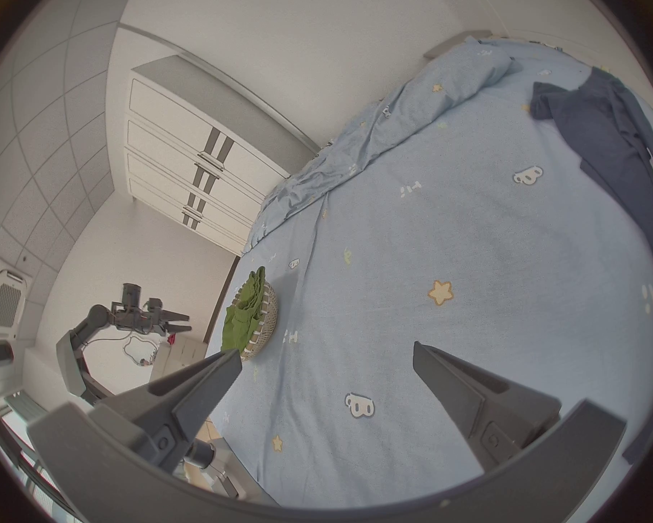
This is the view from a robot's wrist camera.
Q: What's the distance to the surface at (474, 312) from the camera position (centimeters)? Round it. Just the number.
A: 19
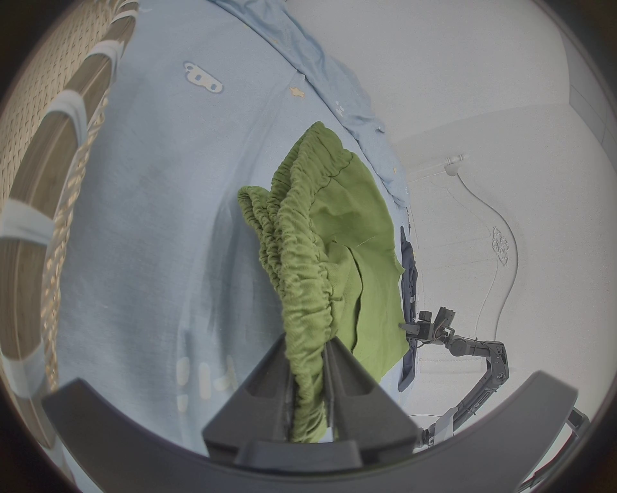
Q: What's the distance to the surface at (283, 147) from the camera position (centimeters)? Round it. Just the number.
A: 18
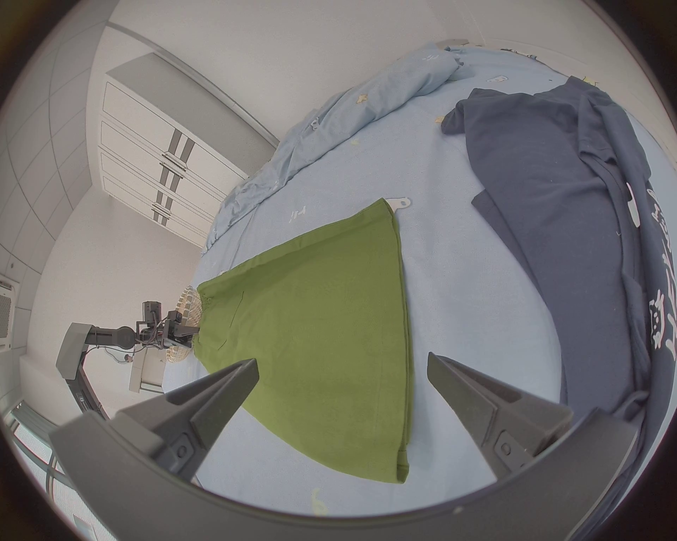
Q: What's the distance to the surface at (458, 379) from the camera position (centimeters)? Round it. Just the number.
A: 6
